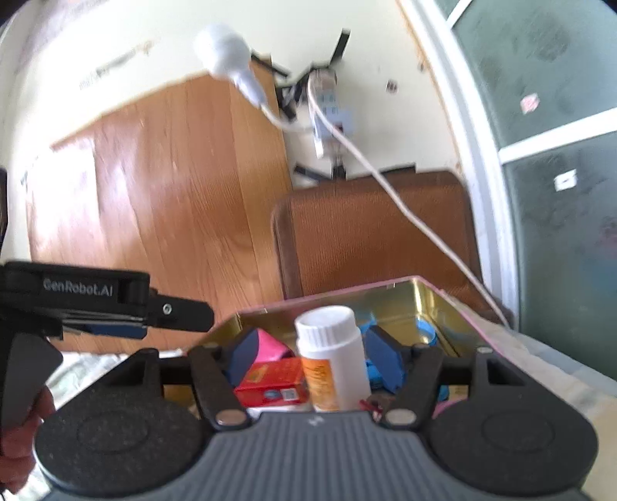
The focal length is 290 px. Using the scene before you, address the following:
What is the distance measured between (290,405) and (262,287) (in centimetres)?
30.3

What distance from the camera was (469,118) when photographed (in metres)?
0.42

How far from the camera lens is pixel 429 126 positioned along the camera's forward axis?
486mm

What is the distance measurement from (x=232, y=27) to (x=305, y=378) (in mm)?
692

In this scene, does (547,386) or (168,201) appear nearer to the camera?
(547,386)

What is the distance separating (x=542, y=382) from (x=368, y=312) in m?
0.29

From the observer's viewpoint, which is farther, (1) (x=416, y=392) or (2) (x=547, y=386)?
(2) (x=547, y=386)

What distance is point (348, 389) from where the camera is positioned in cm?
20.8

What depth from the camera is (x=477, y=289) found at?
47.4 cm

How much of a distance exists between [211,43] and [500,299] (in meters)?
0.66

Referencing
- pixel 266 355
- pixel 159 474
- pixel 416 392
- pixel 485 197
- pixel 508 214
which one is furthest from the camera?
pixel 485 197

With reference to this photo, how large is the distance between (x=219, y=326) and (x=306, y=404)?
219 millimetres

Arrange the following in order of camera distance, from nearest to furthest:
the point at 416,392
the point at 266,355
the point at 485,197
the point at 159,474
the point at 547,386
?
1. the point at 159,474
2. the point at 416,392
3. the point at 547,386
4. the point at 266,355
5. the point at 485,197

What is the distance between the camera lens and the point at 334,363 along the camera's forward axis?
7.99 inches

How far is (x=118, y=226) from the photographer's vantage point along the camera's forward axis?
1.557 feet

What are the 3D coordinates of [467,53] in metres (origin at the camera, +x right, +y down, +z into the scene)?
(0.268, -0.376, 0.349)

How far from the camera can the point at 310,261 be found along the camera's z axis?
0.48m

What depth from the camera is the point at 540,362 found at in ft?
0.65

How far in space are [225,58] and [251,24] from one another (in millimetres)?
245

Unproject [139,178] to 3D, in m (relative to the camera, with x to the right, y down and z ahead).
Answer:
(-0.344, -0.170, 0.465)

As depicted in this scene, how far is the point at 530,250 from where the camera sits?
37.1 centimetres

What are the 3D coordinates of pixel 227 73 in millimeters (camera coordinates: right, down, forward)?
(-140, -302, 362)

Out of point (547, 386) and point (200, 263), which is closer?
point (547, 386)
